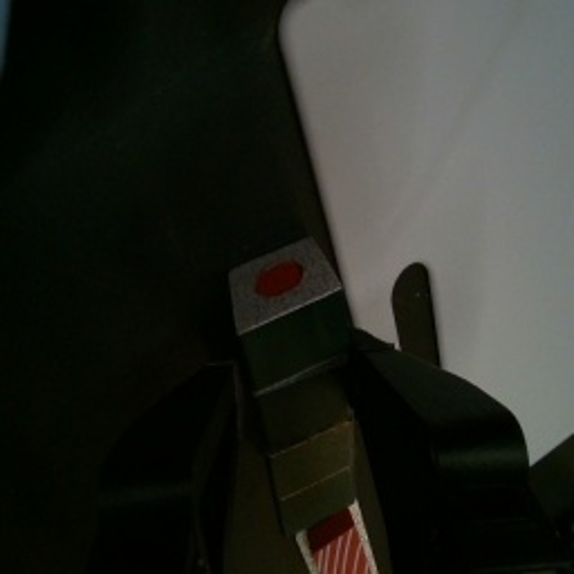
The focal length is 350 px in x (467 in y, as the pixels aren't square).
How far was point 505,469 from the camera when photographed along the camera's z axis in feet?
0.239

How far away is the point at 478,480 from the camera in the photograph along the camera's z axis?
73mm

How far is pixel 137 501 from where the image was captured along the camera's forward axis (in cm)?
6.9

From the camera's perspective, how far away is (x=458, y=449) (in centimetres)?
7.3
